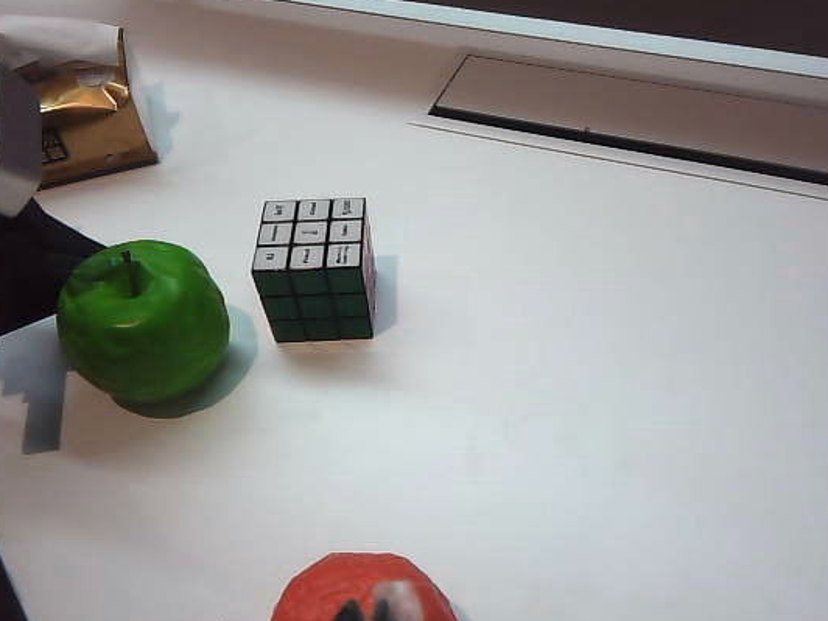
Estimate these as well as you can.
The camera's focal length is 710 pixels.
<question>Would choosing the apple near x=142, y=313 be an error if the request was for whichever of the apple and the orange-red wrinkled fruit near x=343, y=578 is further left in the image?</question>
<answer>No.</answer>
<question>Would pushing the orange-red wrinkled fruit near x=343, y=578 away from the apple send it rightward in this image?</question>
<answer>Yes.</answer>
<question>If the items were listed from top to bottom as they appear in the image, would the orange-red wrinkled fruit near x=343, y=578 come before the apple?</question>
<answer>No.</answer>
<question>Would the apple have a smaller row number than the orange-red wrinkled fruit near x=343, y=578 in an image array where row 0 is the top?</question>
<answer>Yes.</answer>
